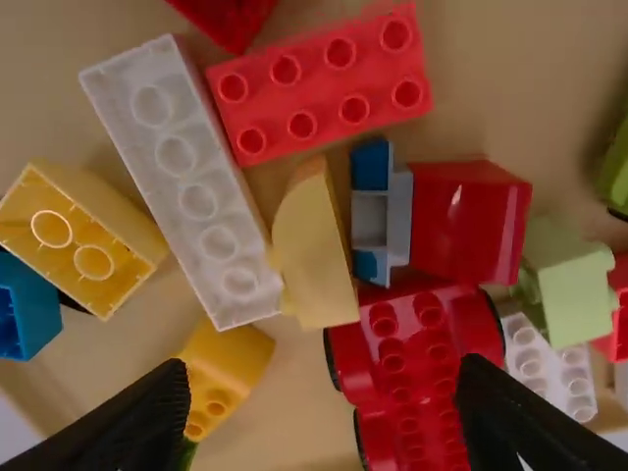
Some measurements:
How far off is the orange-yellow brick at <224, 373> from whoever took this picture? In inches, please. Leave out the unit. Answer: 6.1
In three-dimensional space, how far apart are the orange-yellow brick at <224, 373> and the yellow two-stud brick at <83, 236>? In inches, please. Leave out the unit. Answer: 2.9
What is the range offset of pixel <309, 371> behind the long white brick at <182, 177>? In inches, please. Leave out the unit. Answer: 1.8
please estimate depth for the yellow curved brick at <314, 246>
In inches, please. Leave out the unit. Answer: 4.7
